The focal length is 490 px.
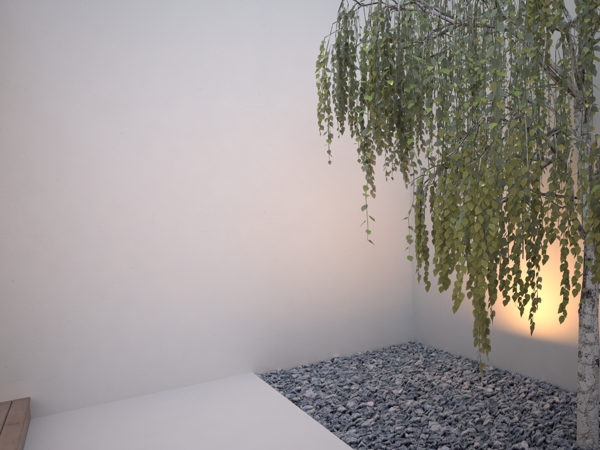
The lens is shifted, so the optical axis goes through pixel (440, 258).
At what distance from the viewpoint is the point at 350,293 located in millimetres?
4223

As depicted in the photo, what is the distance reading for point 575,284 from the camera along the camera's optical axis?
1.39 m

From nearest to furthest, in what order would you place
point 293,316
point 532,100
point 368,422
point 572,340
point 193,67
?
point 532,100 → point 368,422 → point 572,340 → point 193,67 → point 293,316

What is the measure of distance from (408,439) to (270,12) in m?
3.24

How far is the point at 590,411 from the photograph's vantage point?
2357 mm

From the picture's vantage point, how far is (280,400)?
3.13 metres

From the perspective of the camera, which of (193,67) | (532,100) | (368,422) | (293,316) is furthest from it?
(293,316)

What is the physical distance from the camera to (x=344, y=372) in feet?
12.2

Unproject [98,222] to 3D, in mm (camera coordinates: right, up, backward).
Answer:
(-2175, 229, -3144)

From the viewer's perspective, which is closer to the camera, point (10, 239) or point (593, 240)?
point (593, 240)

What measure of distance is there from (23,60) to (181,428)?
2.36m

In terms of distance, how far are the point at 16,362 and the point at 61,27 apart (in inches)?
80.1

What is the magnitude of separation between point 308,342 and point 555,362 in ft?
6.51

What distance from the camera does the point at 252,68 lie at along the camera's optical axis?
366cm

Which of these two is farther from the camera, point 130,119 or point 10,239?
point 130,119

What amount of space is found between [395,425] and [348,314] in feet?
5.39

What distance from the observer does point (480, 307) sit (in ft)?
4.95

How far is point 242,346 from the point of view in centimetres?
371

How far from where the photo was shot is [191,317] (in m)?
3.49

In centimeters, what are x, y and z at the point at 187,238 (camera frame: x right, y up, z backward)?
(-176, 14, -346)

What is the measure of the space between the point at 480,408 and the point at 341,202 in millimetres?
2115

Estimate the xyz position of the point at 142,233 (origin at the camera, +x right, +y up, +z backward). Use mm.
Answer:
(-1980, 166, -3290)
